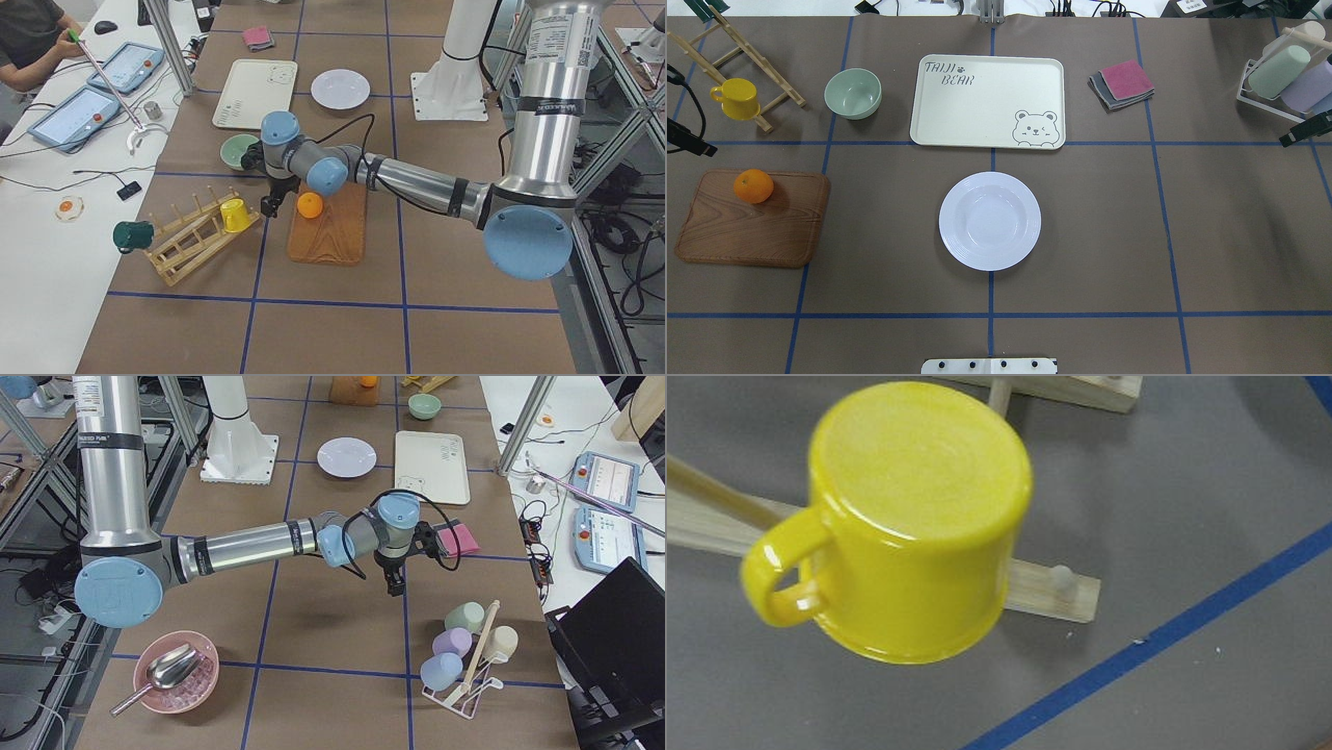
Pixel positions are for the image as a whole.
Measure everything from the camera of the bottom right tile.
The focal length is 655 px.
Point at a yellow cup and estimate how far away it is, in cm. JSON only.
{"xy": [909, 521], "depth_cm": 18.7}
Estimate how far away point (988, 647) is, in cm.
29.7
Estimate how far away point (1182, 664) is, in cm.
29.5
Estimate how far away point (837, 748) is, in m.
0.292
